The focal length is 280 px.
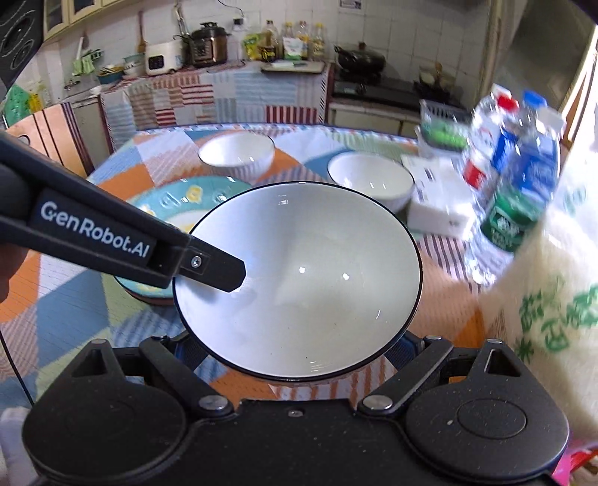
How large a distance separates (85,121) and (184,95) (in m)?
0.82

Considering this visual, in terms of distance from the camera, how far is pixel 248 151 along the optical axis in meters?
0.43

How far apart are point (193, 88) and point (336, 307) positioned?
4.716 feet

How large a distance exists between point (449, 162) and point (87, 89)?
2477 mm

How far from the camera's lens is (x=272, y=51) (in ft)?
3.97

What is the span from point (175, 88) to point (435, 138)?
4.294 ft

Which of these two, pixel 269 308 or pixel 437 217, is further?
pixel 437 217

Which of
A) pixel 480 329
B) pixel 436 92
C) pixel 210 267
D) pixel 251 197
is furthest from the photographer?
pixel 436 92

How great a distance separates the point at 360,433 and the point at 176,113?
5.215 feet

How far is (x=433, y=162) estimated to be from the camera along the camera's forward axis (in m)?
0.39

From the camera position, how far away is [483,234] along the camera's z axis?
0.875ft

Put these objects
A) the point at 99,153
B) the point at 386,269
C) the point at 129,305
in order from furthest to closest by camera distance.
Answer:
1. the point at 99,153
2. the point at 129,305
3. the point at 386,269

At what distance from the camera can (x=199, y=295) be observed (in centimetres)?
11.9

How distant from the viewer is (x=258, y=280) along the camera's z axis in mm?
146

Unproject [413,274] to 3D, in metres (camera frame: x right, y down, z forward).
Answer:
(0.052, 0.006, 0.114)

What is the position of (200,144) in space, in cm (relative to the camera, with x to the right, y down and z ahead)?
(-20.3, -24.9, 53.8)

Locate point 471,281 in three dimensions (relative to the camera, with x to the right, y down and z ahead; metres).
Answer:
(0.221, 0.026, 0.298)

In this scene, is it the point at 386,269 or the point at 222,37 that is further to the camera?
the point at 222,37

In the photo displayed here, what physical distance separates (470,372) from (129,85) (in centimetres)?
178.6

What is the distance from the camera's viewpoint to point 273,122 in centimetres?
125.3

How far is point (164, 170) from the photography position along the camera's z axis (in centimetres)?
47.1

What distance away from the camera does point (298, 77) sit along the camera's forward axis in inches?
41.96

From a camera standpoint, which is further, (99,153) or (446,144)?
(99,153)
